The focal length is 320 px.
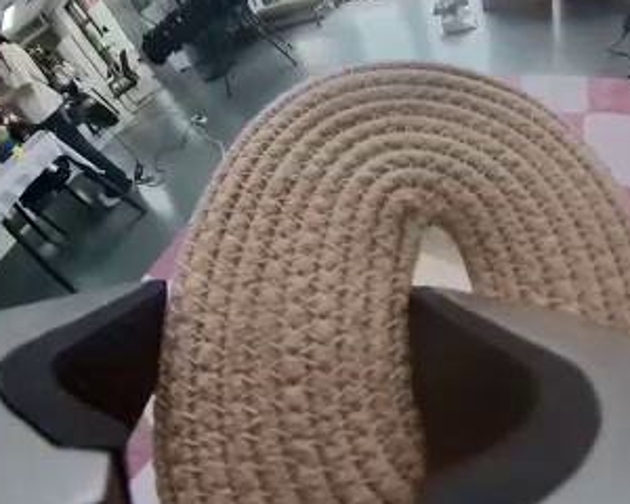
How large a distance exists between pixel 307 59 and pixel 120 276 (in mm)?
2059

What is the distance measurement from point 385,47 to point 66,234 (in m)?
2.873

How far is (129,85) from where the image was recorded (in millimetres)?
4072

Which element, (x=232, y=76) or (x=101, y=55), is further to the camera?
(x=101, y=55)

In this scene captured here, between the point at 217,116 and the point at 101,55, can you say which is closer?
the point at 217,116

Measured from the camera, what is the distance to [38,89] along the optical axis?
1.365 meters

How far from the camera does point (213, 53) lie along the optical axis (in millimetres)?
2878

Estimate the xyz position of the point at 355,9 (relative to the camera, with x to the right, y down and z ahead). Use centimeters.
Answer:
(45.3, -226.2, 240.6)

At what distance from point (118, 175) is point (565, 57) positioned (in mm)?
2857

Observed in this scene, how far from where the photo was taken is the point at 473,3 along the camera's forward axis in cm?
171.1

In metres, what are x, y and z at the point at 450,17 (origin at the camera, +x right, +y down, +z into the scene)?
(0.963, -1.465, 1.626)

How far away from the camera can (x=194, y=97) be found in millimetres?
2808

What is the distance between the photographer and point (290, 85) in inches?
80.47

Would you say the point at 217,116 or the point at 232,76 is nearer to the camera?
the point at 217,116

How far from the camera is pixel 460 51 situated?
1.493 metres

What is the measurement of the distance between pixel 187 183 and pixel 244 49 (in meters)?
2.262

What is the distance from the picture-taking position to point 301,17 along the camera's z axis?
2771mm

